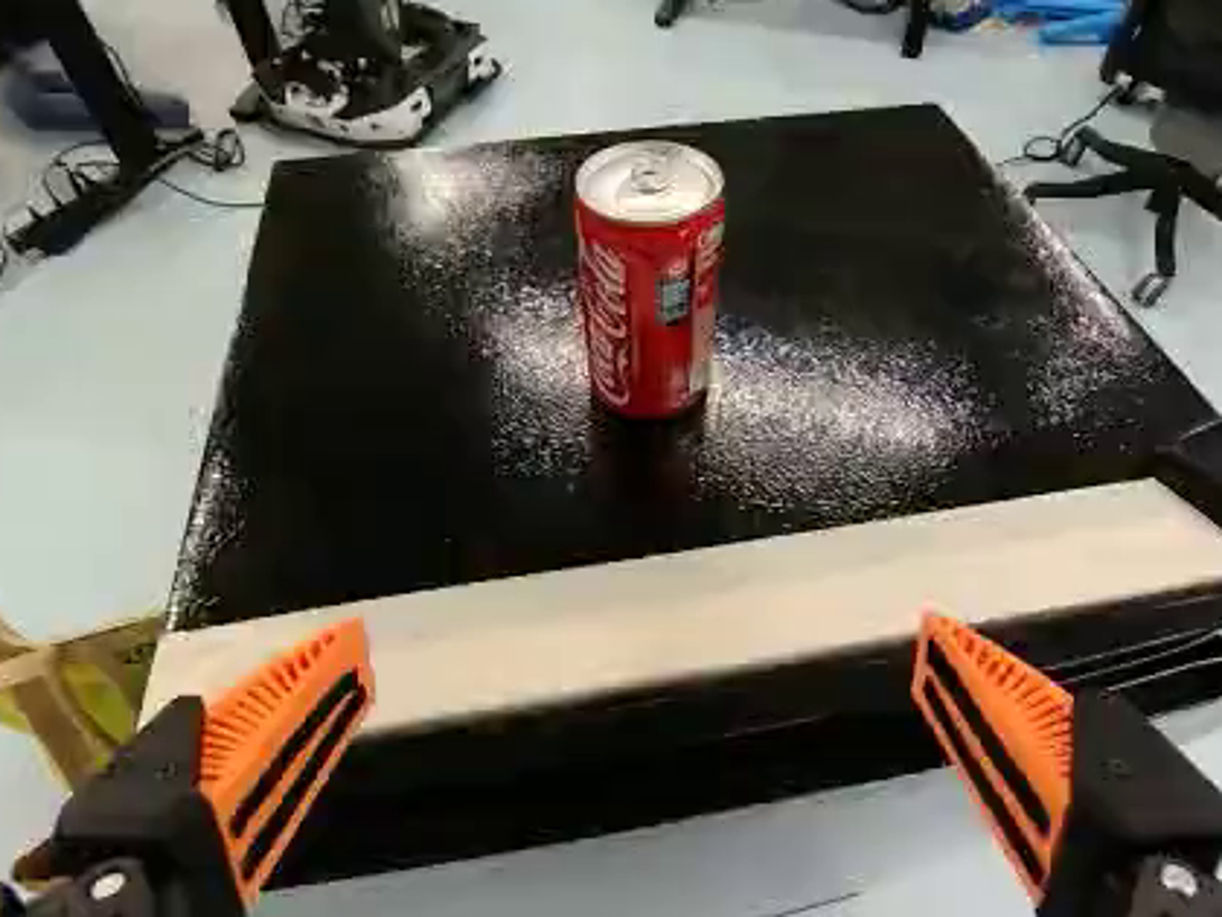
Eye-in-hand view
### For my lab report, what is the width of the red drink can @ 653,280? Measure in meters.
About 0.055m.

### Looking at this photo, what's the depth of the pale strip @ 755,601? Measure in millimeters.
About 269mm.

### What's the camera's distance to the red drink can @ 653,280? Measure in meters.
About 0.262m.

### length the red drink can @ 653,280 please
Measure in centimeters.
About 11.4cm.

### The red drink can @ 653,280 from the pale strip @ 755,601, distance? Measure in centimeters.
About 12.8cm.

